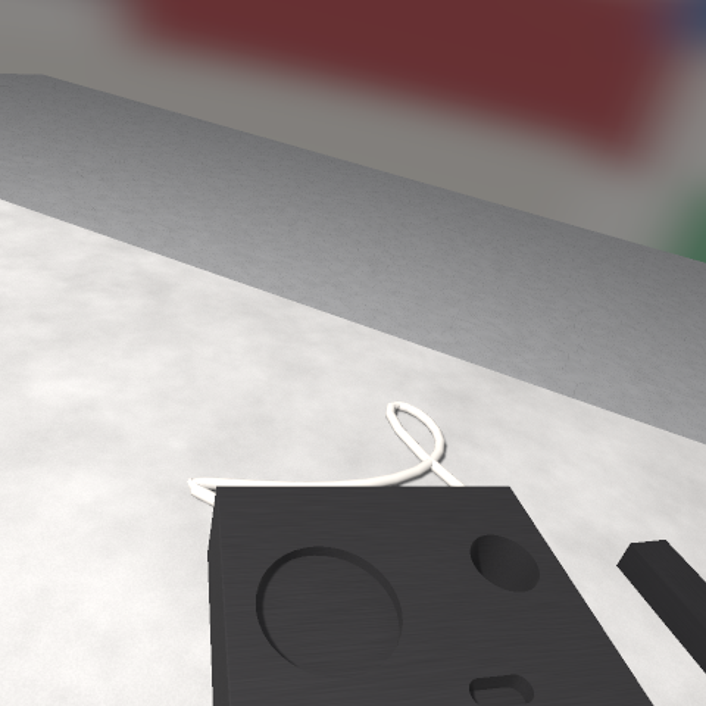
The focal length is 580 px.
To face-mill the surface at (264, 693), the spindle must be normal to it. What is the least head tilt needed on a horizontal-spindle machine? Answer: 90 deg
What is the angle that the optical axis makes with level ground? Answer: 28 deg
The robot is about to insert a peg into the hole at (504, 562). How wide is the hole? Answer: 0.028 meters
